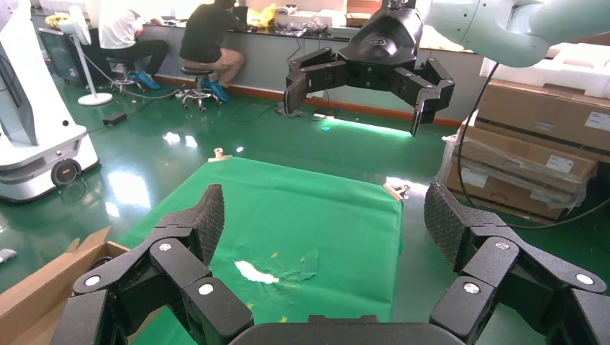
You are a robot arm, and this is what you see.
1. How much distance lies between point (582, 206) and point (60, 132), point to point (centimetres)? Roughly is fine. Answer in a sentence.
They're about 339 centimetres apart.
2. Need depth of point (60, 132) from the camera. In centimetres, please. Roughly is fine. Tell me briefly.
Close to 210 centimetres.
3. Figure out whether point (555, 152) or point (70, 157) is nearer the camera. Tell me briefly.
Point (555, 152), by the look of it.
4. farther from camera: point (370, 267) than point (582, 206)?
No.
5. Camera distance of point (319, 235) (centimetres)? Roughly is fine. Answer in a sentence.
I'd estimate 72 centimetres.
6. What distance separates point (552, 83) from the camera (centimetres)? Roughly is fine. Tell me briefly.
164 centimetres or so.
